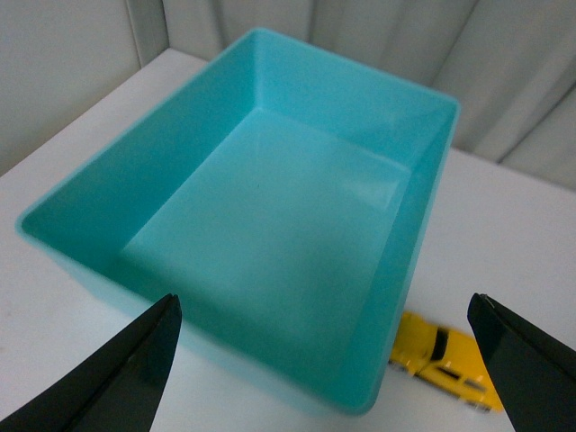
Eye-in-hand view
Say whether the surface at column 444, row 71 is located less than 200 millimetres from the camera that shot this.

No

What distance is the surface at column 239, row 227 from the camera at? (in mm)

I'd say 367 millimetres.

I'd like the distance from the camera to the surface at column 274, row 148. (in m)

Somewhere near 0.440 metres.

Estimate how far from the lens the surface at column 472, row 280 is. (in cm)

Roughly 37.0 centimetres.

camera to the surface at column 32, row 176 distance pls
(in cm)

It's about 38.0 centimetres away.

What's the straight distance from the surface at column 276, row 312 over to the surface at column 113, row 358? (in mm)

They're about 253 millimetres apart.

